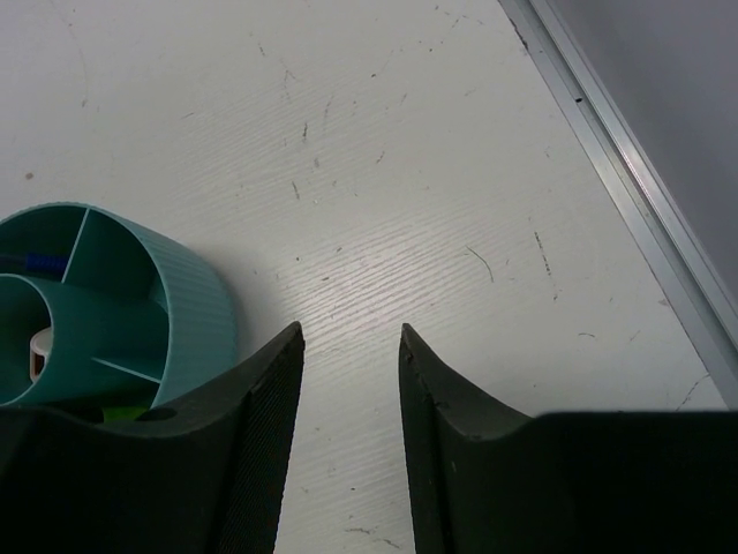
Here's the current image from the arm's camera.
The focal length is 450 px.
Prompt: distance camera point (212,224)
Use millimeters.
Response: 330 mm

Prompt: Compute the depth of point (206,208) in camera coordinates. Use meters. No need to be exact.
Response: 0.33 m

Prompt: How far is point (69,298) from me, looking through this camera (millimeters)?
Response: 220 mm

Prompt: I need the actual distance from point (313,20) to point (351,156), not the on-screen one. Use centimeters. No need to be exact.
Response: 12 cm

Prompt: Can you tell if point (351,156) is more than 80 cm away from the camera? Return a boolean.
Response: false

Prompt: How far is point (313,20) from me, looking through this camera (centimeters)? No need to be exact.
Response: 34 cm

